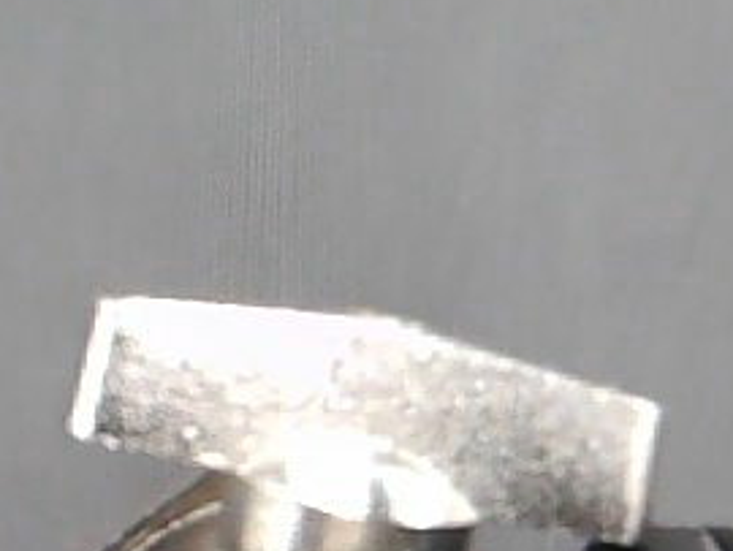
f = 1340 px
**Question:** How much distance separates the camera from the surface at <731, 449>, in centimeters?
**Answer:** About 35.8 centimeters

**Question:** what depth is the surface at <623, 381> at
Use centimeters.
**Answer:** About 36.5 centimeters

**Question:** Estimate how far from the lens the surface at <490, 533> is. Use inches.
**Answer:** About 12.8 inches

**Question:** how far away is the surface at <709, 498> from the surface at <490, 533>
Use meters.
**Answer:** About 0.063 meters

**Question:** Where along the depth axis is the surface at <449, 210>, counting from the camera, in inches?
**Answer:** About 15.3 inches

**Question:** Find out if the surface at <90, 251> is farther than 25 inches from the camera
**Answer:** No

